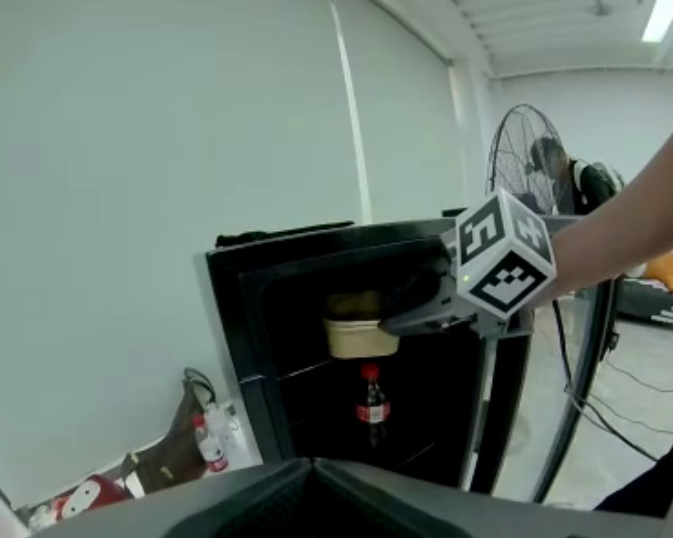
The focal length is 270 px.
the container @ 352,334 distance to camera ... 348 mm
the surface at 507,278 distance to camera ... 217 mm
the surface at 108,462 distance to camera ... 553 mm
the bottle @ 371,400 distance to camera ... 419 mm
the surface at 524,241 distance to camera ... 202 mm
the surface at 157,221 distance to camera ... 763 mm
